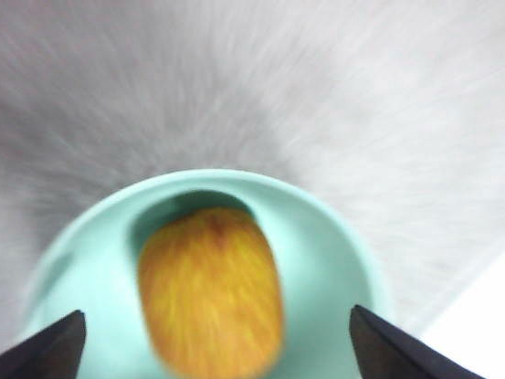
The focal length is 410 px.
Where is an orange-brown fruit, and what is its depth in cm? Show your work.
Position in the image: (212, 297)
Edge pixels: (144, 314), (280, 285)
Size in pixels = sqrt((280 - 144)**2 + (314 - 285)**2) = 139 px
True size ~ 5.2 cm
Depth = focal length * true size / size in pixels = 410 * 5.2 / 139 = 15.3 cm
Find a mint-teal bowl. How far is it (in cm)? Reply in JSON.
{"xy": [322, 351], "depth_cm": 19.6}
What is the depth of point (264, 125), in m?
0.167
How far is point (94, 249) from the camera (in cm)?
17.7
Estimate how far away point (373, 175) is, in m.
0.175
